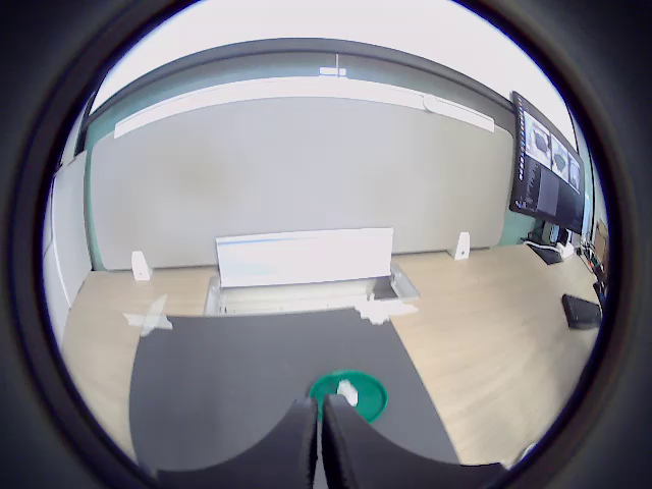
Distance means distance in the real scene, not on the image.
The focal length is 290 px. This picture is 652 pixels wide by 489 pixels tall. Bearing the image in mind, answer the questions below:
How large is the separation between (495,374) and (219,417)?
36.2 centimetres

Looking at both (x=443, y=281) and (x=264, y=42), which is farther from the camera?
(x=443, y=281)

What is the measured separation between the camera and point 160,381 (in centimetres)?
25.8

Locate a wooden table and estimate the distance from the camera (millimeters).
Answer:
(490, 337), 361 millimeters

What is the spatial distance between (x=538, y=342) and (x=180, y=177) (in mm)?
688

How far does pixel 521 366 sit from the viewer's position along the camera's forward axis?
11.37 inches

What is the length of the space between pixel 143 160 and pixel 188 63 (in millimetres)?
197

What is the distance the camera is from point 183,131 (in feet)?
1.172

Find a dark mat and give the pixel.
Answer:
(255,377)

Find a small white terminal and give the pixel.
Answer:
(345, 390)

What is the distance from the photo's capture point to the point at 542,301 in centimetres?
43.1

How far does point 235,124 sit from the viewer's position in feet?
1.236

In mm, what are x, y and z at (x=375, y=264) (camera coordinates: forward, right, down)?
(537, 86, 22)

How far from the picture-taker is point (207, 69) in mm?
325

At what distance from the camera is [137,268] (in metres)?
0.445

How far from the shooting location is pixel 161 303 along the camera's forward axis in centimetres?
40.4

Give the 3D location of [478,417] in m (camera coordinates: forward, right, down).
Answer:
(0.230, 0.184, 0.203)

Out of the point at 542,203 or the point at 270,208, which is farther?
the point at 542,203

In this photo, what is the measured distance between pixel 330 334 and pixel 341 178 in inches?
9.64

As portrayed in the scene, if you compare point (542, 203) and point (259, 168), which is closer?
point (259, 168)
